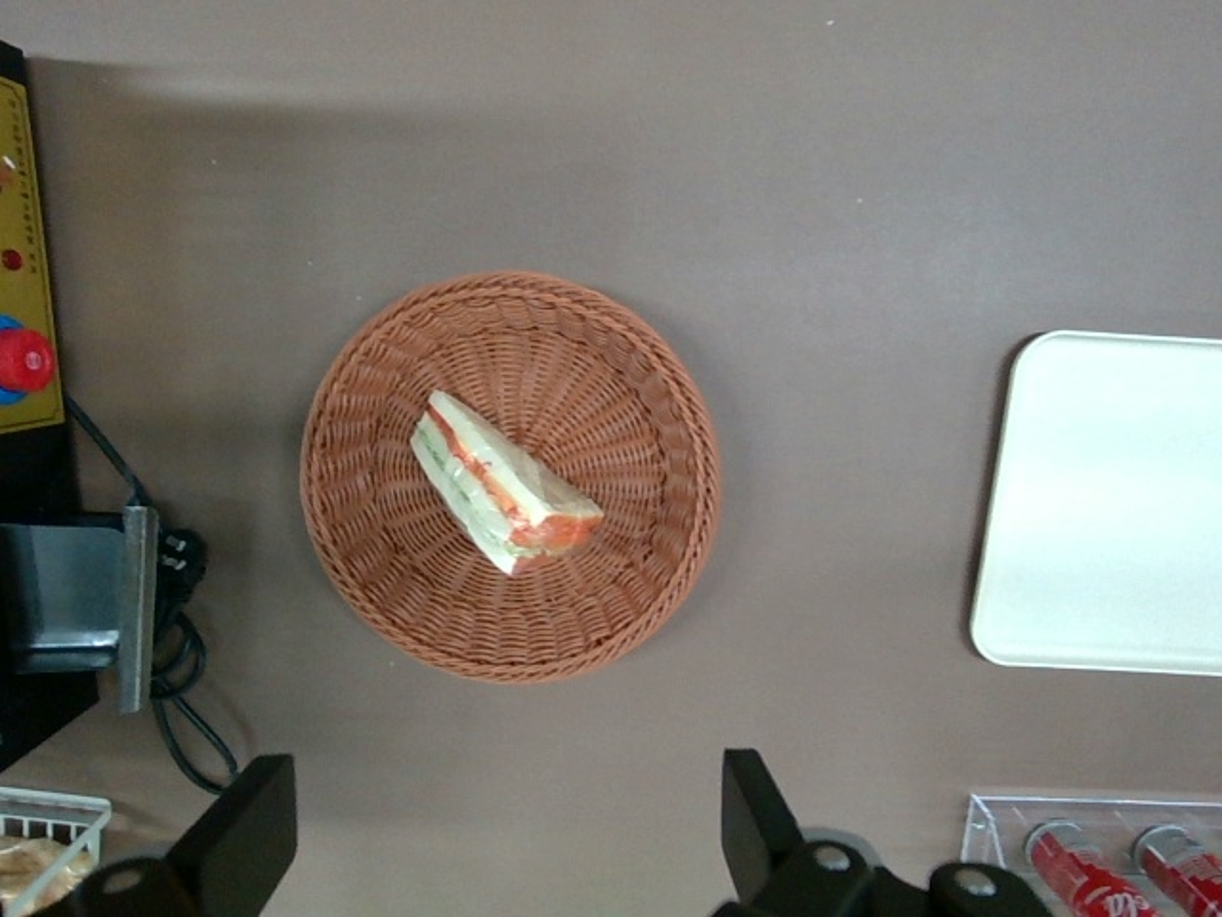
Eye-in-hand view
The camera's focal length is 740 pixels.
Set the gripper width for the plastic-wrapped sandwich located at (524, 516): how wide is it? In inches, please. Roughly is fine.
About 3 in.
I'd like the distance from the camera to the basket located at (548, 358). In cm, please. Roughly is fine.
About 55 cm.
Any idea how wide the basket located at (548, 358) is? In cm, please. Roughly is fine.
About 29 cm.
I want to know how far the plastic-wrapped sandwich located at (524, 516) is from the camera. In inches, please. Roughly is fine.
About 19 in.
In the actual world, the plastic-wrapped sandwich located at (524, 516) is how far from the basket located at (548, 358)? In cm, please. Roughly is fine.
About 13 cm.
